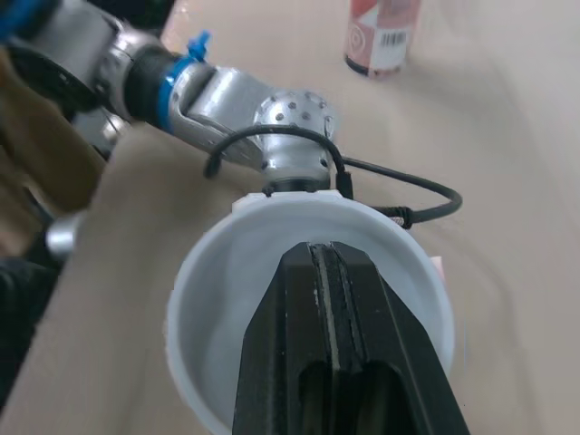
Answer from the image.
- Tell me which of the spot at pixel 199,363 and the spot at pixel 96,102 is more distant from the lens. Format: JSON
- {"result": "spot at pixel 96,102"}
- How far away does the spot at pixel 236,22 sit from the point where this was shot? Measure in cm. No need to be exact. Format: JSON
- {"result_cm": 43}
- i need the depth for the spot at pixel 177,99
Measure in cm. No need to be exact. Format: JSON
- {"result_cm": 23}
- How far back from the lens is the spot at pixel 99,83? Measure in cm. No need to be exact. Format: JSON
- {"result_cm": 25}
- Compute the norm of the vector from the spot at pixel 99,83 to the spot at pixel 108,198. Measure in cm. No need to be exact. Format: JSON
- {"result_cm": 9}
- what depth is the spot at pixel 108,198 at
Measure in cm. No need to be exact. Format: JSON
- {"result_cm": 29}
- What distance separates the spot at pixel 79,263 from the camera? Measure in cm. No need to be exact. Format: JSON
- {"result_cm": 25}
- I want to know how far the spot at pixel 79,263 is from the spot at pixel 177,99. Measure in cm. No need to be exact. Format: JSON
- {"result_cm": 14}
